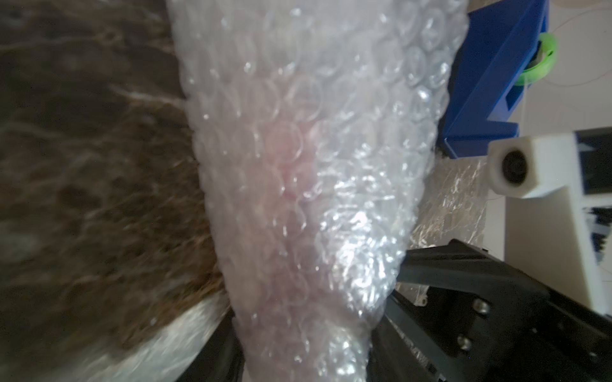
Seen from the wrist camera, the blue tape dispenser at pixel x=490, y=83 sits off the gripper axis vertically, at 8 centimetres up.
Along the gripper's pointing direction, the blue tape dispenser at pixel x=490, y=83 lies ahead of the fingertips by 17 centimetres.
The lateral move that lines the hand up with the blue tape dispenser at pixel x=490, y=83 is 19 centimetres right.
